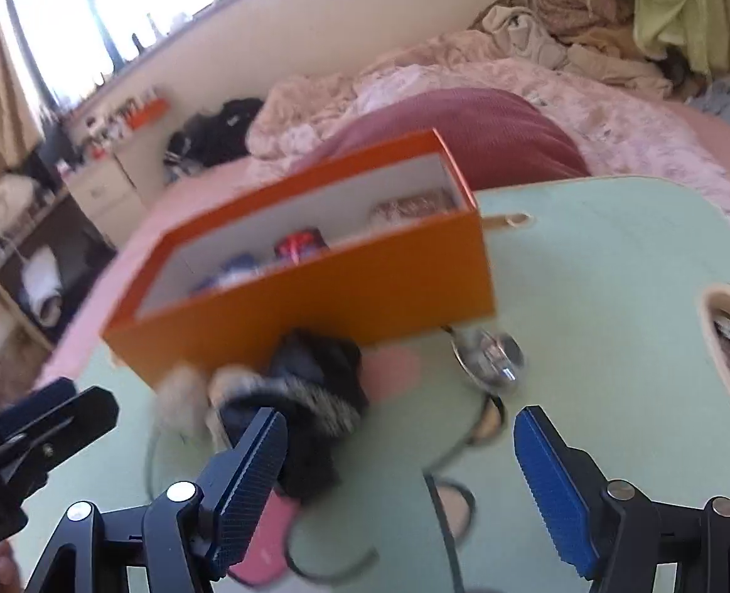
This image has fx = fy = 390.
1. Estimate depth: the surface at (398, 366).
Approximately 8.3 inches.
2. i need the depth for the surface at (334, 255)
Approximately 6.9 inches.
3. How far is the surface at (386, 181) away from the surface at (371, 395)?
Approximately 6.4 inches.
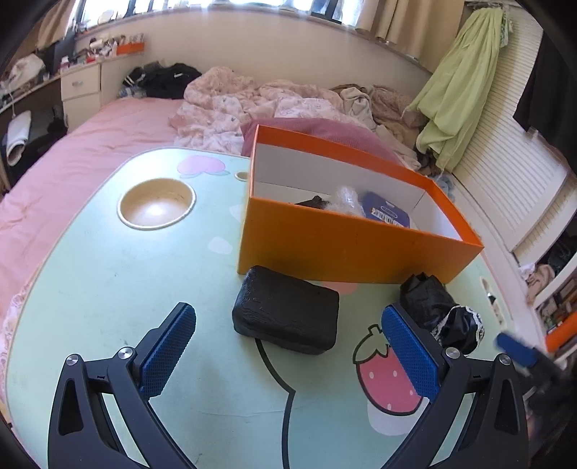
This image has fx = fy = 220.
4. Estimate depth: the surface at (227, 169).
Approximately 9.9 inches.
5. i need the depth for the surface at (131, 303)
Approximately 4.6 inches.
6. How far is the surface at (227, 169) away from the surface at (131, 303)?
Approximately 7.4 inches.
